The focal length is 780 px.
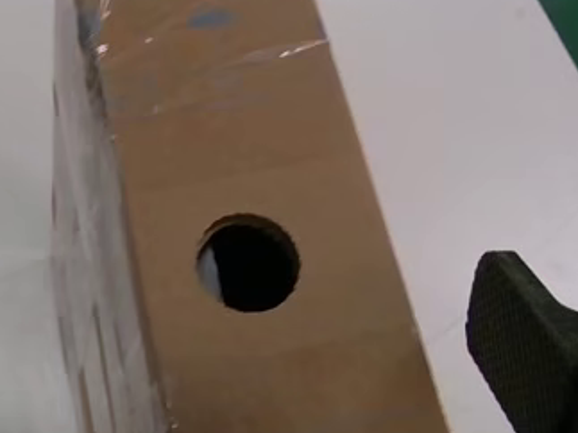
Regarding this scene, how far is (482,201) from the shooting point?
16.37 inches

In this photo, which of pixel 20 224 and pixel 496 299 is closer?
pixel 496 299

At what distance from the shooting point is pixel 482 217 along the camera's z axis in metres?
0.412

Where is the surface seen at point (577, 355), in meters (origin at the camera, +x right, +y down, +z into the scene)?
(0.042, 0.021, 0.122)

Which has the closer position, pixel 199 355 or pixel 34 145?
pixel 199 355

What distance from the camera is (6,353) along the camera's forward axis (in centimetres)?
33.3

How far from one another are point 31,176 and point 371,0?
0.701 feet

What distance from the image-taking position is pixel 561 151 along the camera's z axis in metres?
0.439

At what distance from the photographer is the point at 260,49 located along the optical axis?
150 mm

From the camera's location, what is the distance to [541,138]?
17.27 inches

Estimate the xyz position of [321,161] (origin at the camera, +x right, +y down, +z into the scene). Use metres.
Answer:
(0.005, -0.010, 0.144)

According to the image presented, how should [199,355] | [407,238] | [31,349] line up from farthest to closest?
1. [407,238]
2. [31,349]
3. [199,355]

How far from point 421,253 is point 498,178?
0.207 ft

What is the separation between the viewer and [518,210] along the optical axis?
419 millimetres

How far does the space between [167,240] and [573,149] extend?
0.357 m

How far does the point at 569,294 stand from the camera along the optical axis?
1.335 ft

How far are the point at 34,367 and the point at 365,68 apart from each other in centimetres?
23.3

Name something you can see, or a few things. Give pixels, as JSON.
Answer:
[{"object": "box", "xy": [246, 249]}]
